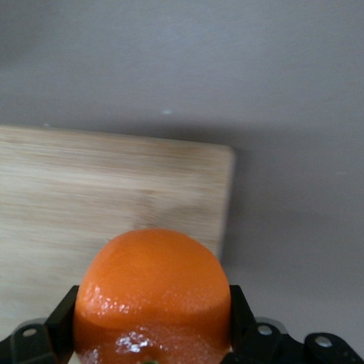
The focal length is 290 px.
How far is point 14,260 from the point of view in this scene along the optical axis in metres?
0.228

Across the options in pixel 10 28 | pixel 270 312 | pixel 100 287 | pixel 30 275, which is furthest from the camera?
pixel 270 312

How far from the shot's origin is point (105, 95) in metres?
0.202

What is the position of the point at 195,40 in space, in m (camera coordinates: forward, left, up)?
(0.191, -0.008, 0.092)

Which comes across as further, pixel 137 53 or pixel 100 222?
pixel 100 222

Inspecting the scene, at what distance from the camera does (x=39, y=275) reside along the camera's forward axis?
0.232 metres

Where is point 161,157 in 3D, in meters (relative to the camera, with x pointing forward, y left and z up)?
(0.201, 0.014, 0.016)

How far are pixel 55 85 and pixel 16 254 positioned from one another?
134 millimetres

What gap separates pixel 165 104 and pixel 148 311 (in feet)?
0.453

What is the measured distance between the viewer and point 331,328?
258mm

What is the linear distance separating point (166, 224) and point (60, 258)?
0.090 m

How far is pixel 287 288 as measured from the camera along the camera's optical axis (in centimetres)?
24.6

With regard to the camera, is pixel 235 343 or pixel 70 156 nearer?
pixel 235 343

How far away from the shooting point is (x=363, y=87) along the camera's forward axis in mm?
198

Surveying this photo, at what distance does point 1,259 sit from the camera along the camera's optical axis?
22.9 centimetres

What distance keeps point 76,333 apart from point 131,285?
0.032 m

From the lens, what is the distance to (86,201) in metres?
0.212

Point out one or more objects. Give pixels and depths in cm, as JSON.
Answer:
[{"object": "orange", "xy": [151, 296], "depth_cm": 11.3}]
